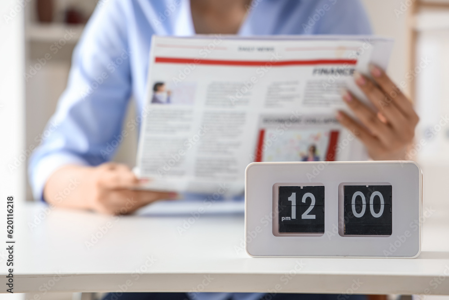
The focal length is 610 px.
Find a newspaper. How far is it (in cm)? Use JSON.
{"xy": [246, 105], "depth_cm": 79.6}
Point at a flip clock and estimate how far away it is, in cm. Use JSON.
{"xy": [333, 209], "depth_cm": 59.5}
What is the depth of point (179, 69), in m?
0.77
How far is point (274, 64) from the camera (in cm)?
76.9
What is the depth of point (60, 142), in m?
0.99
